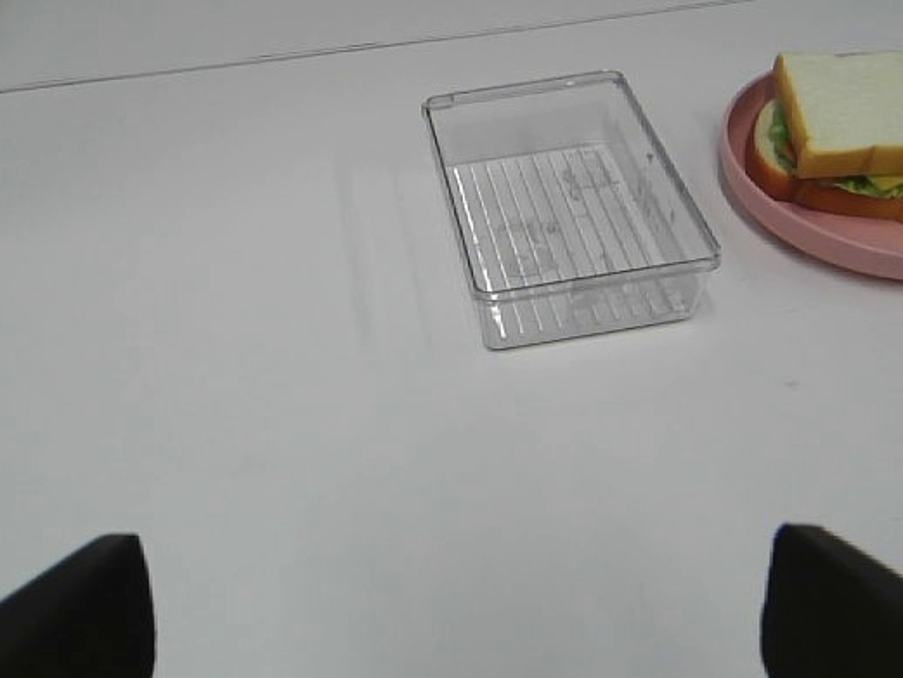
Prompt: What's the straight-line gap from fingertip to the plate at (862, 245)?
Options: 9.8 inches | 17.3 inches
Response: 17.3 inches

